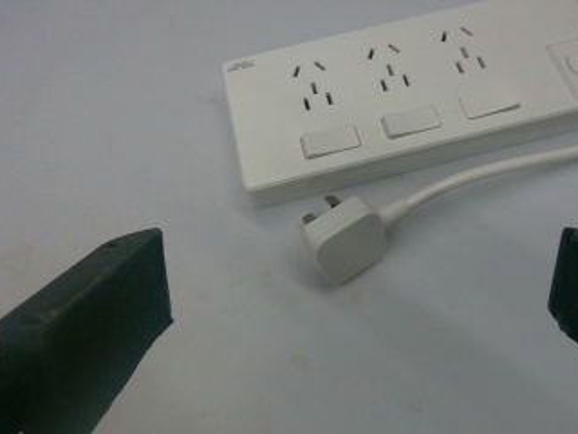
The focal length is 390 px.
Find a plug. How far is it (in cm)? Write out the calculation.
Pixel: (344, 234)
Edges: (313, 254), (376, 212)
Apparent span = sqrt((376 - 313)**2 + (254 - 212)**2) = 76 px
Actual span ~ 3.5 cm
Depth = focal length * actual span / apparent span = 390 * 3.5 / 76 = 18.0 cm
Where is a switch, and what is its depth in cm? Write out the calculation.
Pixel: (405, 122)
Edges: (384, 128), (435, 115)
Apparent span = sqrt((435 - 384)**2 + (128 - 115)**2) = 53 px
Actual span ~ 2.8 cm
Depth = focal length * actual span / apparent span = 390 * 2.8 / 53 = 20.6 cm
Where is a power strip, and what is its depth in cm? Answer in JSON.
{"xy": [367, 103], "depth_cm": 21.3}
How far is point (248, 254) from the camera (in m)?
0.213
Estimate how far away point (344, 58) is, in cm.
22.5
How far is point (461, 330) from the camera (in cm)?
19.3
